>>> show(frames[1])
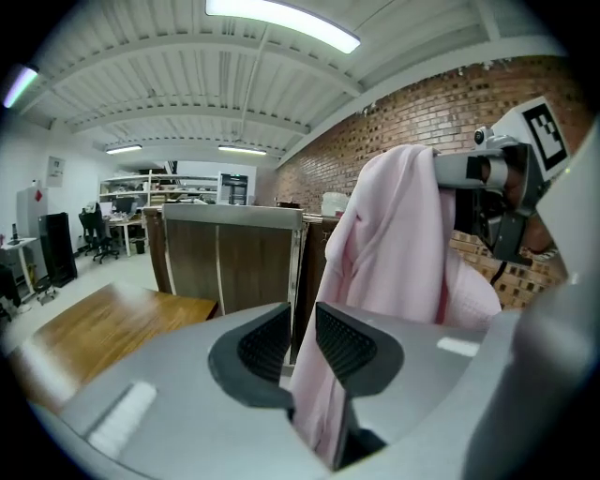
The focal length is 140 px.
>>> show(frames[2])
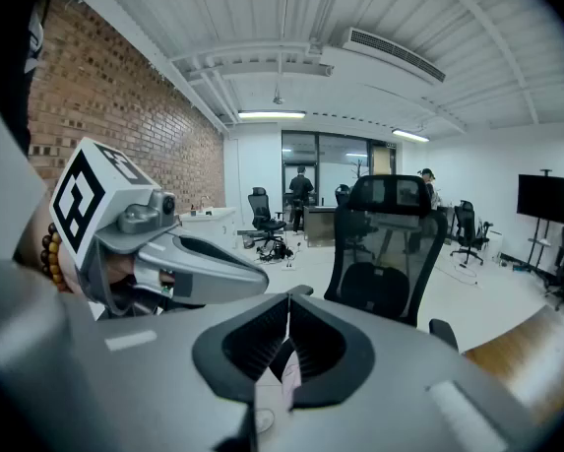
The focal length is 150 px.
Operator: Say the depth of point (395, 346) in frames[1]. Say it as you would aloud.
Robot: Four centimetres.
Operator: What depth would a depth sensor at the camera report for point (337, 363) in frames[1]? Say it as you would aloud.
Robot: Eight centimetres.
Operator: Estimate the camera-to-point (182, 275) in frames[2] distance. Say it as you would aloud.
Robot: Ten centimetres.
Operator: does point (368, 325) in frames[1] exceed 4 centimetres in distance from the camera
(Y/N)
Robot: Y.
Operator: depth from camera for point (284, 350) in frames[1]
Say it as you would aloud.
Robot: Nine centimetres.
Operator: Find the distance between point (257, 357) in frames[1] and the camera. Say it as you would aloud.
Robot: Six centimetres.
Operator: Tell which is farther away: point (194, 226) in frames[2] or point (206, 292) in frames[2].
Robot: Point (194, 226) in frames[2].
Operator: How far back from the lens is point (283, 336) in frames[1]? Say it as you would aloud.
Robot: Nine centimetres.
